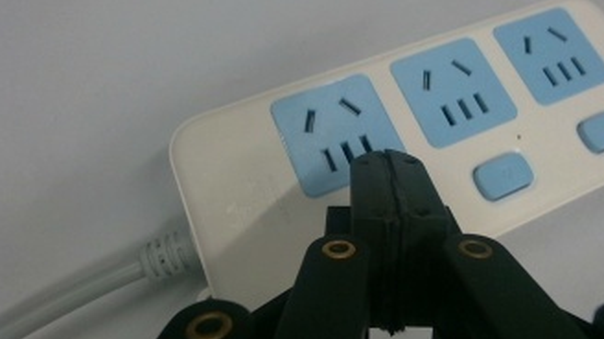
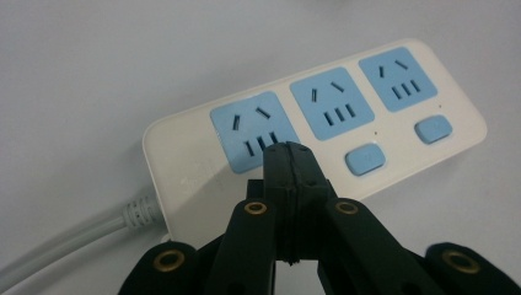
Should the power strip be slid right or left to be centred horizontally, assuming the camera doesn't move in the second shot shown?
left
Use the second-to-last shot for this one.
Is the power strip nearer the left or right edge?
right
